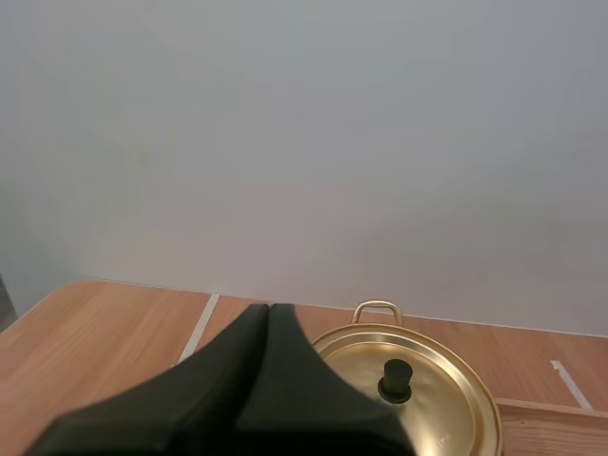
Input: Need to know if pixel (161, 388) is further from the camera than pixel (301, 132).
Output: No.
Input: What's the distance to pixel (11, 169) from the camera position?
Output: Around 46.4 cm.
Input: does pixel (384, 37) sit closer to the lens than pixel (421, 263) does
Output: Yes.
